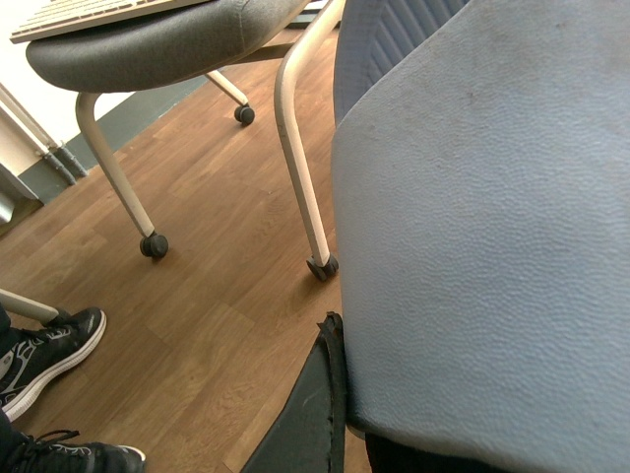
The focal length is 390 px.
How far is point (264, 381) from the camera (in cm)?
64.9
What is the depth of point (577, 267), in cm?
5.5
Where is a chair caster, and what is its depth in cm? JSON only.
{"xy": [154, 246], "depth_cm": 88.9}
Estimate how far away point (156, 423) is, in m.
0.657
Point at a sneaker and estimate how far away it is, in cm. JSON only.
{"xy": [44, 354], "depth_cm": 72.7}
